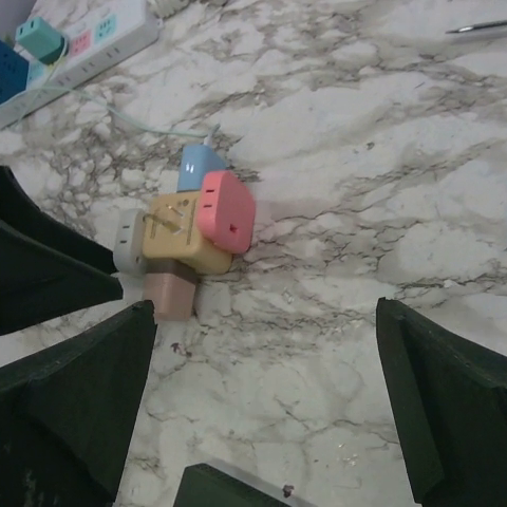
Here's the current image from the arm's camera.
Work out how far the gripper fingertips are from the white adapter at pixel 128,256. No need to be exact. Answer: The white adapter at pixel 128,256 is located 21 centimetres from the end effector's fingertips.
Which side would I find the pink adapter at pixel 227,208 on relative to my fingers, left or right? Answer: With respect to the fingers, the pink adapter at pixel 227,208 is located on the left.
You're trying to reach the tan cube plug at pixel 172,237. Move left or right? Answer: To reach the tan cube plug at pixel 172,237, the hand has to go left.
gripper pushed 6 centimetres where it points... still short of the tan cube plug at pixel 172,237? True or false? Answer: True
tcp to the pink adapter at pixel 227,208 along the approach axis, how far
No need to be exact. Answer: The fingertips would draw even with the pink adapter at pixel 227,208 after a forward move of 16 centimetres.
